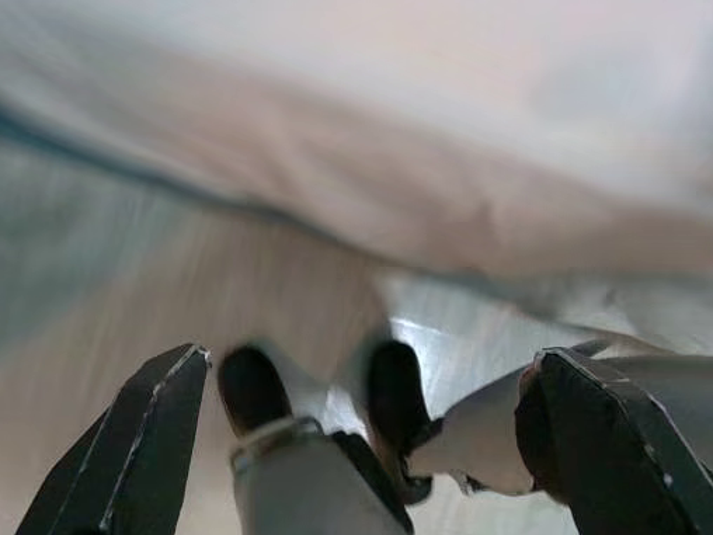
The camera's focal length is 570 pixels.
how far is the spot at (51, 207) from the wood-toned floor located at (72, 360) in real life 17.5cm
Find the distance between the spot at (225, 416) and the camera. 67.2cm
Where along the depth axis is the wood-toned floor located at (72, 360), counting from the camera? 64.0cm
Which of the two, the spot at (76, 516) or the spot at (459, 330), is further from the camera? The spot at (459, 330)
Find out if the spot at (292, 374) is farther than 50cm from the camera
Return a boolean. True
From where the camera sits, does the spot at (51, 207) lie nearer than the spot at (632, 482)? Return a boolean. False
